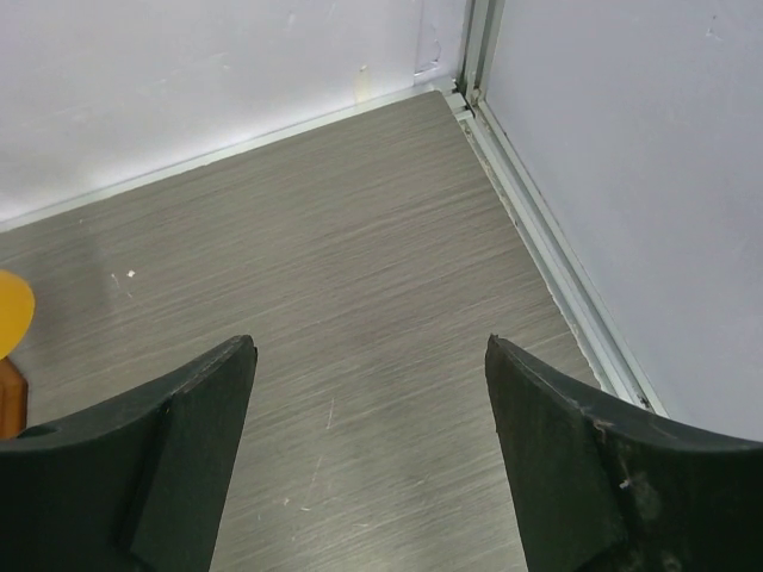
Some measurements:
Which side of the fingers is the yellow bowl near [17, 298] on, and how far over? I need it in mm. Left: 270 millimeters.
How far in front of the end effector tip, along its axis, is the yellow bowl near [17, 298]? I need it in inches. 6 inches.
